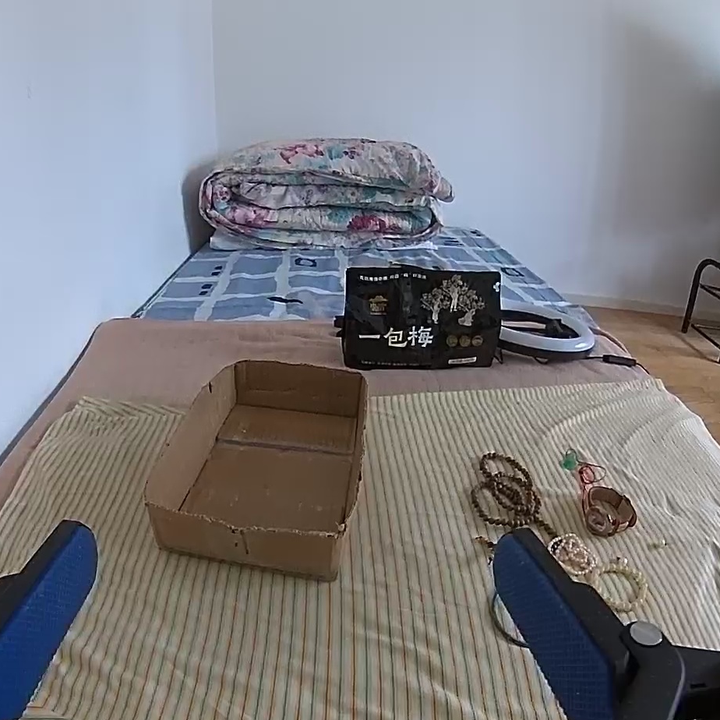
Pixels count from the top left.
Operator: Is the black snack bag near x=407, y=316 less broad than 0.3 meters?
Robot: Yes.
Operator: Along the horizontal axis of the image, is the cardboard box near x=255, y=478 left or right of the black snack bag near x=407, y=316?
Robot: left
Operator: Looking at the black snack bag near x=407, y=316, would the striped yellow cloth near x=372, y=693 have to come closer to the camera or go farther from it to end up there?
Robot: farther
